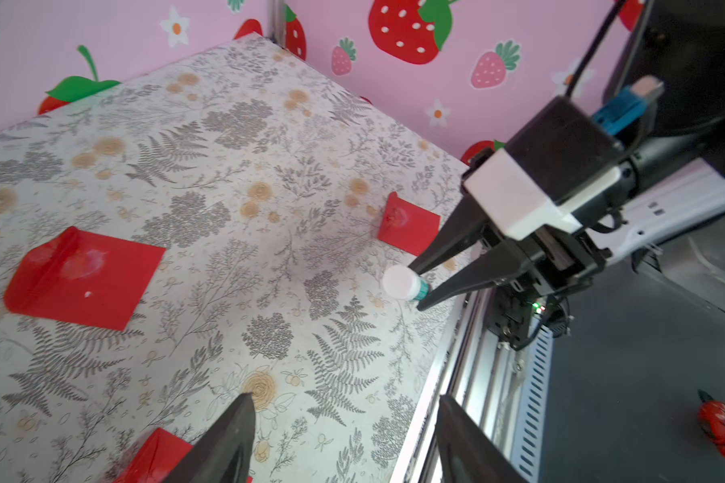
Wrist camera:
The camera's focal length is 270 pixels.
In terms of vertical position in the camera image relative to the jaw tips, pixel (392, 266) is further up.
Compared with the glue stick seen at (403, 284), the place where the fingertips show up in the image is lower.
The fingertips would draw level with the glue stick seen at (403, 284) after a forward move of 8.8 cm.
